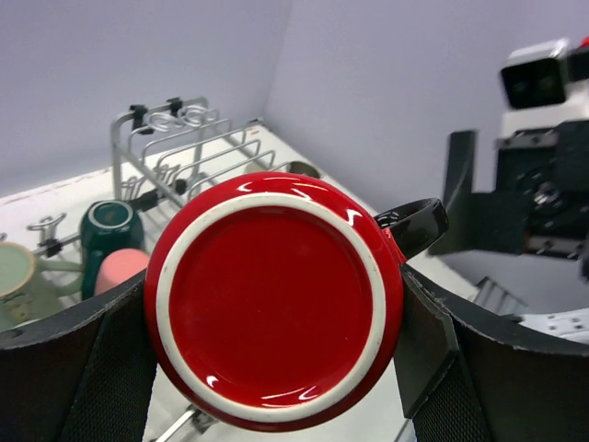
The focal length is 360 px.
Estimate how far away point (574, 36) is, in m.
0.58
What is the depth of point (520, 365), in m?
0.06
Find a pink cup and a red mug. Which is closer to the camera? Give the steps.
Pink cup: pixel (123, 262), depth ~ 39.9 cm
Red mug: pixel (272, 289), depth ~ 11.3 cm
Compare the depths: 11.3 < 39.9
Answer: red mug
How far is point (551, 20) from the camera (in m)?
0.59
